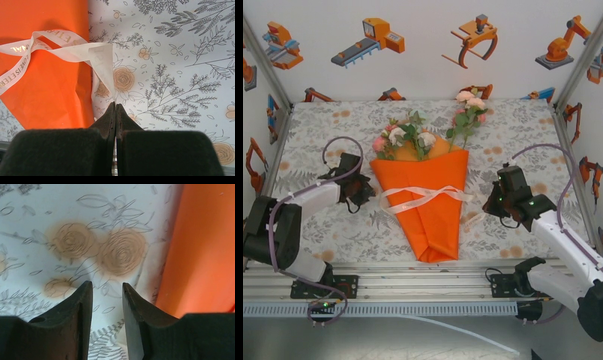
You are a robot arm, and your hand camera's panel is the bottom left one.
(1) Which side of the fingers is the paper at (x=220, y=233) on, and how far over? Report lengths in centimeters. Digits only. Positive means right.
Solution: 8.8
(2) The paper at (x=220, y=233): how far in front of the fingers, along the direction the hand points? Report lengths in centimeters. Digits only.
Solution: 2.8
